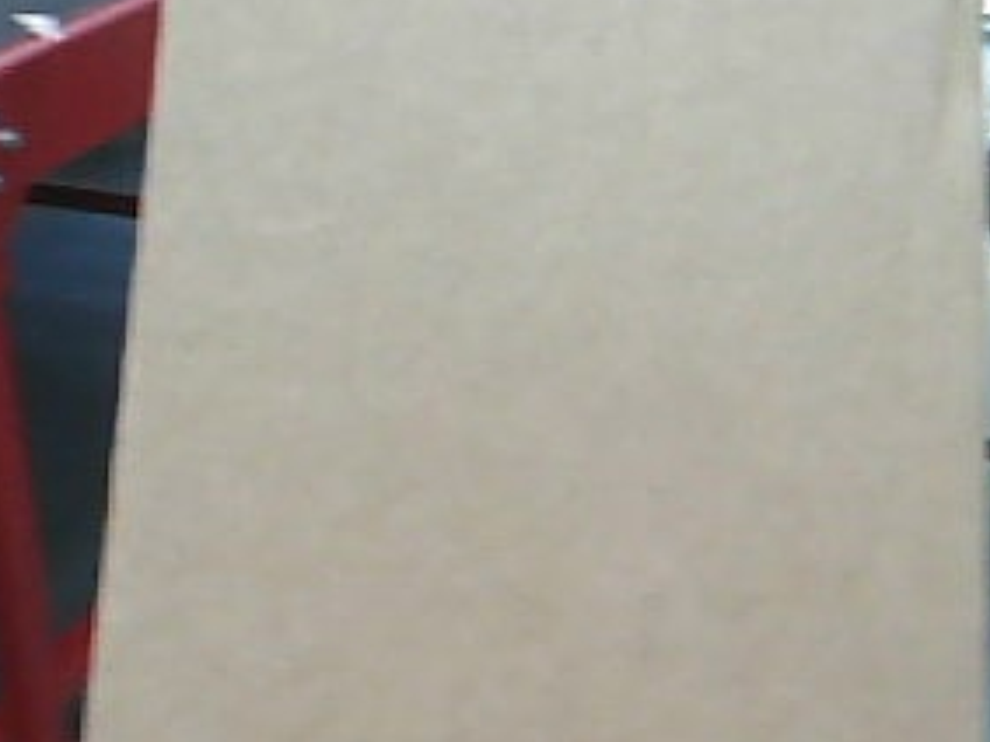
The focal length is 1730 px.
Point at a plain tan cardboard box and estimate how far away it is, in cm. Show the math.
Location: (550, 572)
Endpoints: (108, 528), (983, 536)
Apparent size = √((983 - 108)² + (536 - 528)²) = 875 px
Physical size ≈ 4.7 cm
Distance from the camera = focal length · physical size / apparent size = 1730 · 4.7 / 875 = 9.3 cm
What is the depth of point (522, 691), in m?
0.090
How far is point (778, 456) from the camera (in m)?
0.092
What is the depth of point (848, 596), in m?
0.091
